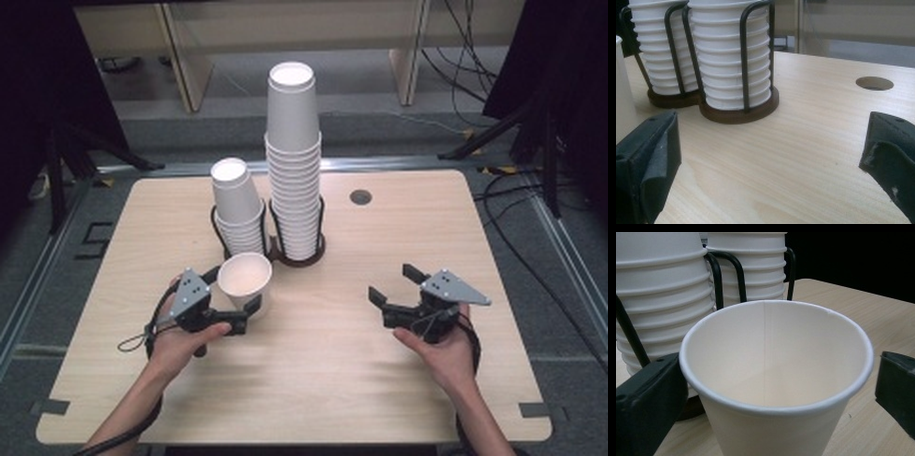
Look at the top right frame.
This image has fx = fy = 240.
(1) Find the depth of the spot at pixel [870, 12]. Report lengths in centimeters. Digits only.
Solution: 135.1
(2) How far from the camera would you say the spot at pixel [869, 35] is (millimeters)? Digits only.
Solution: 1407
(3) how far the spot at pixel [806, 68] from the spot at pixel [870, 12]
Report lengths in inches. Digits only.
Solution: 46.2
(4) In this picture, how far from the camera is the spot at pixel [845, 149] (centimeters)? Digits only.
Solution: 23.0
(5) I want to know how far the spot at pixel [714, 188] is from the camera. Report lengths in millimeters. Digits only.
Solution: 196
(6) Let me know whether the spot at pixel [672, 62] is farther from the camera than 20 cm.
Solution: yep
